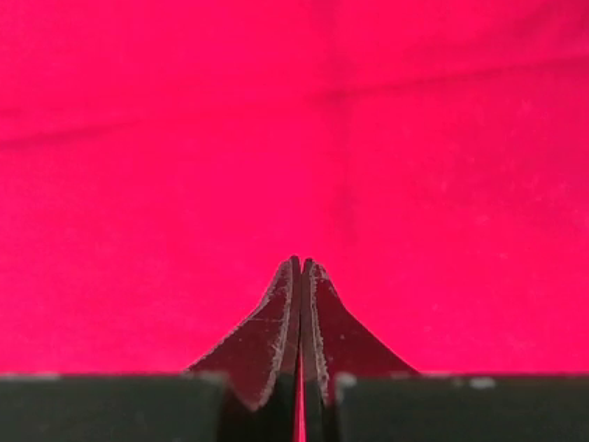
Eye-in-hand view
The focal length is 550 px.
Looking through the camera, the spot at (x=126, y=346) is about 0.198 metres away.
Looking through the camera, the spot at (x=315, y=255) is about 0.185 metres away.
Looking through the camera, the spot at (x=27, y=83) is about 0.178 metres away.
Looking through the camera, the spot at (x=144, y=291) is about 0.193 metres away.
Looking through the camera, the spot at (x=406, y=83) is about 0.169 metres away.
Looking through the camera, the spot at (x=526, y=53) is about 0.164 metres away.
